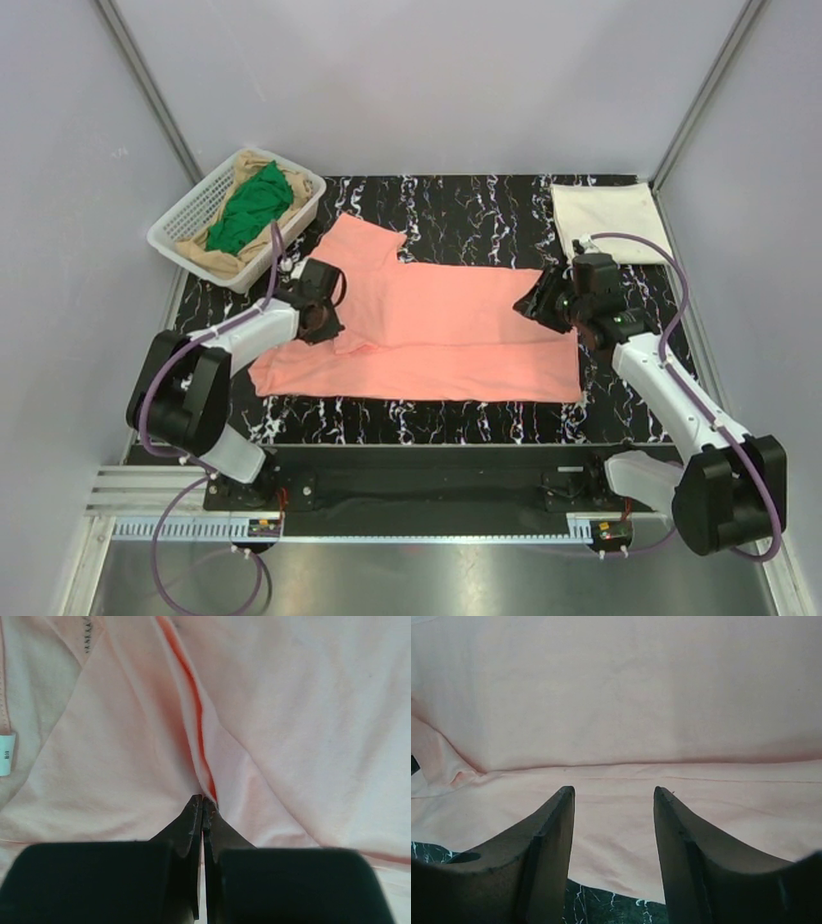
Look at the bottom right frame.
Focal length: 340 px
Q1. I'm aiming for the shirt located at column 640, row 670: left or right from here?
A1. Confirmed: right.

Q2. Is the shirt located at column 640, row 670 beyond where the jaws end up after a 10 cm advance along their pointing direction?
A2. yes

